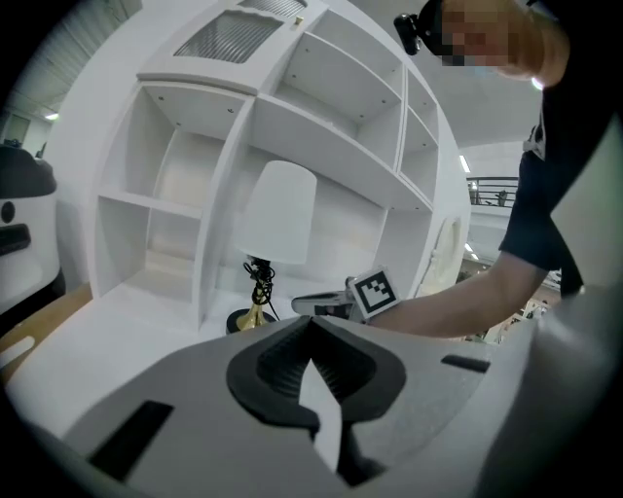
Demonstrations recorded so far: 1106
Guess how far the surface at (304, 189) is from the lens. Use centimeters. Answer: 24.7 cm.
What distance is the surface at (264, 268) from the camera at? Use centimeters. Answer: 29.9 cm.
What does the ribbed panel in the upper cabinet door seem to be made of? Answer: Ribbed glass or clear plastic
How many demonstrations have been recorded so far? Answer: 1106 demonstrations
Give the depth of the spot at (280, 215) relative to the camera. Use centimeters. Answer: 23.1 cm.
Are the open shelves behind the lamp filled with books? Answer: No, the shelves are empty.
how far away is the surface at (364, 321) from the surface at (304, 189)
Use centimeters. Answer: 24.4 cm.
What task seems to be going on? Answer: A person seems to be using grippers to handle or set up a table lamp on a white desk.
